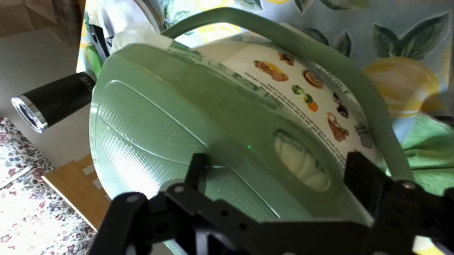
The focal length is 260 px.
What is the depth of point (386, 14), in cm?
23.4
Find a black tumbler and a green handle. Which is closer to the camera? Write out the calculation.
Black tumbler: at (51, 102), depth: about 58.6 cm
Green handle: at (300, 45), depth: about 21.7 cm
Comparison: 21.7 < 58.6
Closer to the camera: green handle
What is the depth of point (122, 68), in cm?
17.1
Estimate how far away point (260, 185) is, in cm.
14.3
